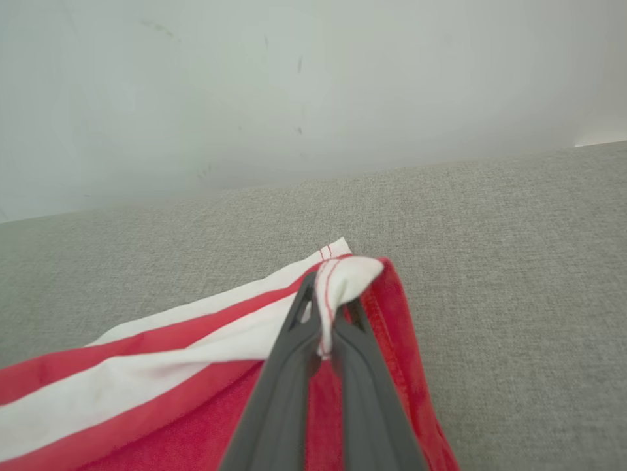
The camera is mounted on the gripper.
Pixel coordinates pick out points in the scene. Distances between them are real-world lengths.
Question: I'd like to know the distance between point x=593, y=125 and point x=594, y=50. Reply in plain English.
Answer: The actual distance between point x=593, y=125 and point x=594, y=50 is close to 0.091 m.

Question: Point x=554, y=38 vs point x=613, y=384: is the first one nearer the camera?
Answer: nope

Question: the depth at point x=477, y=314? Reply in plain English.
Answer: Relative to the camera, point x=477, y=314 sits at a depth of 0.162 m.

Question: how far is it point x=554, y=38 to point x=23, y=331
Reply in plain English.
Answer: The estimated distance from point x=23, y=331 to point x=554, y=38 is 0.539 m.

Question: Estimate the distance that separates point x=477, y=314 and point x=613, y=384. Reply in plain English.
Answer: The distance separating point x=477, y=314 and point x=613, y=384 is roughly 0.061 m.

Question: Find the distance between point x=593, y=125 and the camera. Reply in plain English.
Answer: Point x=593, y=125 has a depth from the camera of 0.363 m.

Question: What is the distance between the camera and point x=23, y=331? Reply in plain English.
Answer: Point x=23, y=331 has a depth from the camera of 0.234 m.

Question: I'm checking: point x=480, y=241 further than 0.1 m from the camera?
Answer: yep

